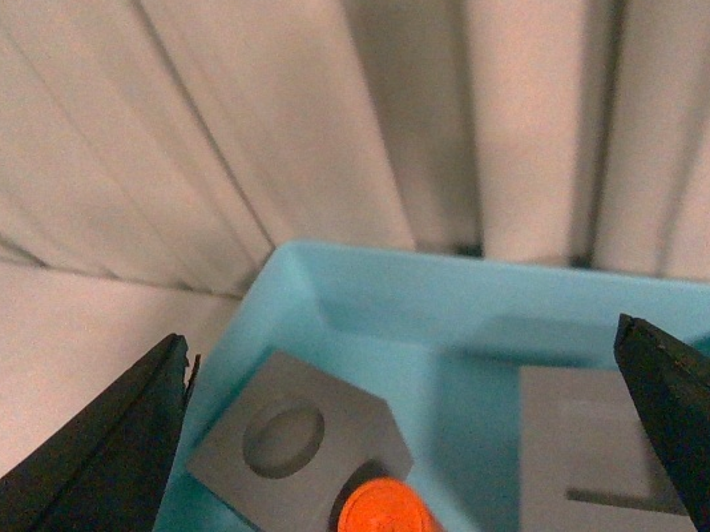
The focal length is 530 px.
Relative to the gripper, how far over to the left or right is the orange cylinder at pixel 387,511 in millimetres? Answer in JSON. Count right as positive. -> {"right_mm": 17}
Robot self-check: advance 200 mm in gripper direction; still short of the orange cylinder at pixel 387,511? Answer in JSON. -> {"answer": false}
In the picture from the camera on the wrist, what's the up/down difference between the orange cylinder at pixel 387,511 and the gripper's direction line in millimetres? Answer in JSON. Positive means up. -> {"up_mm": -184}
